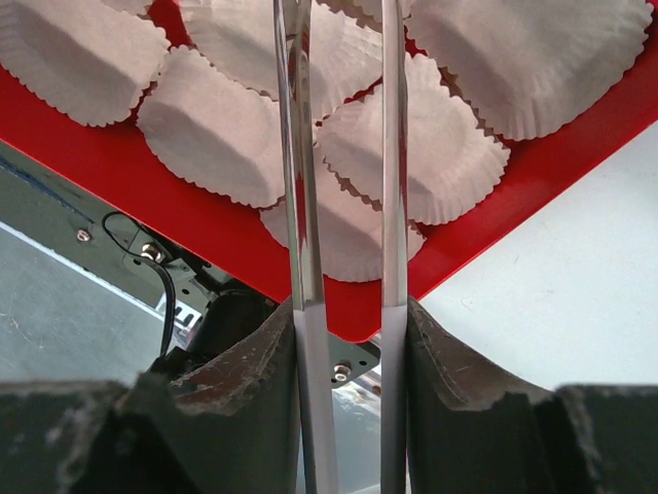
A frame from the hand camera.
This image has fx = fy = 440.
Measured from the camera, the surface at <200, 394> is 2.7 in away.
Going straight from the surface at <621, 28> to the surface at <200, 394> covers 7.7 in.
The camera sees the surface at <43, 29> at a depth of 8.8 in.
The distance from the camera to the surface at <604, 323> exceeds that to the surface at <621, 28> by 4.7 in.
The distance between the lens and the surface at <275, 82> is 8.1 in.
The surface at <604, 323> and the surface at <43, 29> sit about 14.3 in from each other.
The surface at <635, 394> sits 1.3 in from the camera.
